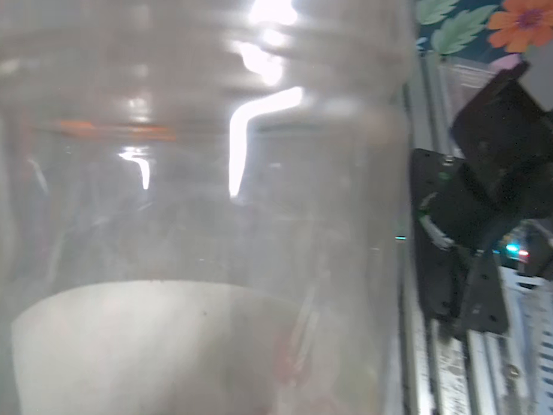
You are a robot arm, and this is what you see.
Prompt: Estimate how far from the lens the point at (423, 188) is. Use cm.
Response: About 49.3 cm

Prompt: nearer the camera? the point at (456, 99) or the point at (432, 211)
Response: The point at (432, 211)

Prompt: what depth is the point at (527, 143) at
Use cm.
Response: About 33.6 cm

Prompt: the camera and the point at (535, 66) less than 20 cm apart? True or false?
Response: False

